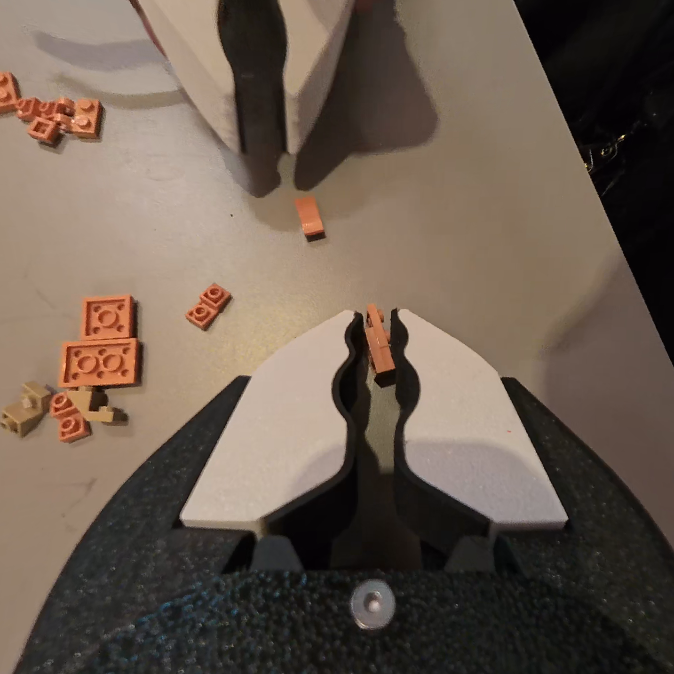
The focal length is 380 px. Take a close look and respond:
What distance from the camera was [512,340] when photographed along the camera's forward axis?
5.74 inches

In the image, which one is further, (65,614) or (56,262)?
(56,262)

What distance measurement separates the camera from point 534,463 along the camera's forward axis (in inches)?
2.68

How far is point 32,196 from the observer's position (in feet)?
0.53

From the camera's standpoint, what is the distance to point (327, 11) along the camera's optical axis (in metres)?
0.12

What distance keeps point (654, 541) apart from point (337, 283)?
0.402 feet

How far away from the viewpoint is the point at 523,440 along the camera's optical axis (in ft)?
0.24

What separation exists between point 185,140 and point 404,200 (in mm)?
95

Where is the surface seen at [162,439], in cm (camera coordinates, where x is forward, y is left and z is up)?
(14.0, 5.9, -3.6)

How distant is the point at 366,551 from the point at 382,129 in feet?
0.56

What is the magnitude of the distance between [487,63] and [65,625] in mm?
237

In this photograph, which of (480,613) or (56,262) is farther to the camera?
(56,262)

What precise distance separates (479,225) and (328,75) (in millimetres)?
80

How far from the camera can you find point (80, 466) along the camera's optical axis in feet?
0.45

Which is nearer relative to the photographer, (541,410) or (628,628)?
(628,628)

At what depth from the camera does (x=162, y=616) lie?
50 mm

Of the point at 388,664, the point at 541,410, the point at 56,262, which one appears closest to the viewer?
the point at 388,664

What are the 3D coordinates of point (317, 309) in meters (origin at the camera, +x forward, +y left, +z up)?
(0.150, 0.006, 0.011)

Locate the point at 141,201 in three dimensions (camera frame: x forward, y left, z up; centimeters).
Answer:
(16.2, 7.6, 5.4)

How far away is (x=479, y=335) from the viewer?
0.15m

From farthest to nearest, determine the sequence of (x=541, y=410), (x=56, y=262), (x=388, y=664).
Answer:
(x=56, y=262), (x=541, y=410), (x=388, y=664)

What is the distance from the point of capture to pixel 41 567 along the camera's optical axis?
131mm

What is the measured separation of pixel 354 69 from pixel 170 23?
8.9 centimetres
